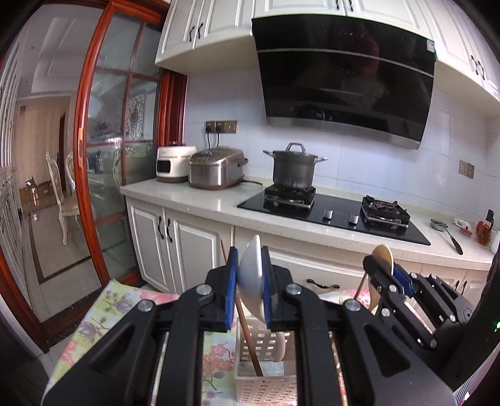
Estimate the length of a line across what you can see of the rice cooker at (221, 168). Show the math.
Actual size ~ 31.7 cm
Edges: (188, 168), (244, 168)
Size in the image = 244 - 188 = 56 px
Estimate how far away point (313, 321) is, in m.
0.056
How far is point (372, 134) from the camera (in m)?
0.821
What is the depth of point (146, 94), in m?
1.115
